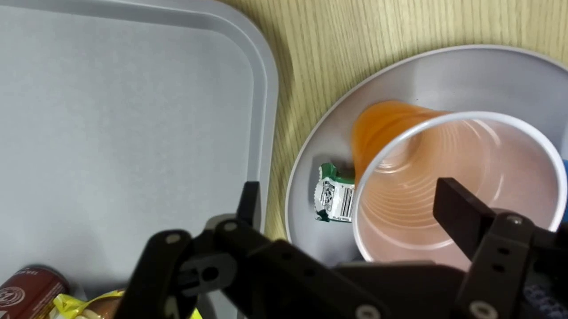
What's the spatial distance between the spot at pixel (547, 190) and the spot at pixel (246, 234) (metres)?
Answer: 0.141
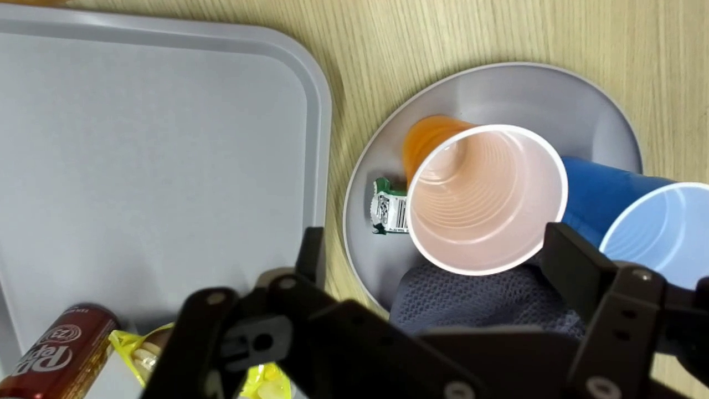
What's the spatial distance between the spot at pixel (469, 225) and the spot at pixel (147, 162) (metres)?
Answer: 0.258
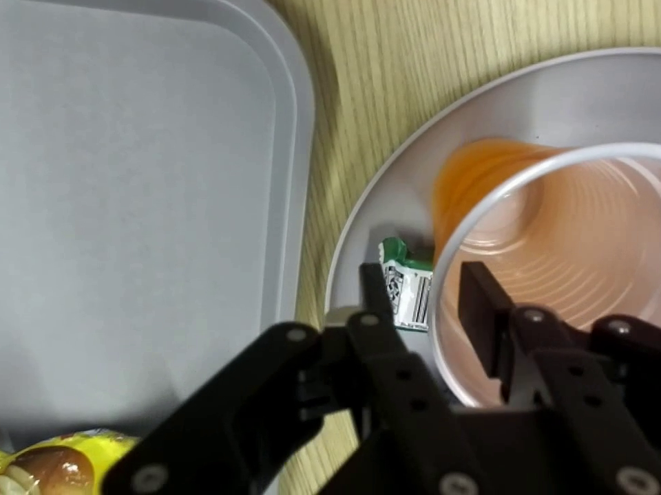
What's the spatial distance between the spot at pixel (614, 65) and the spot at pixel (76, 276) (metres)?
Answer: 0.286
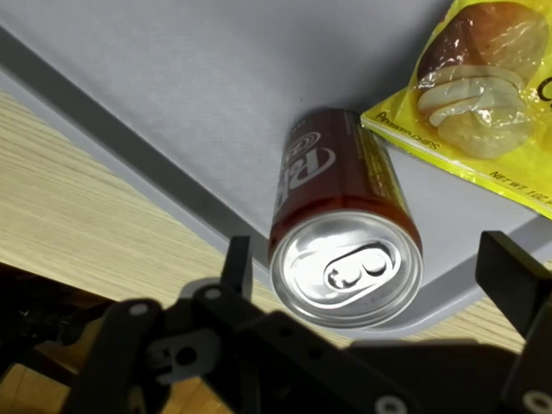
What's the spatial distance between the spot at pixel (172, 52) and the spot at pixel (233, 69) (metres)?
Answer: 0.032
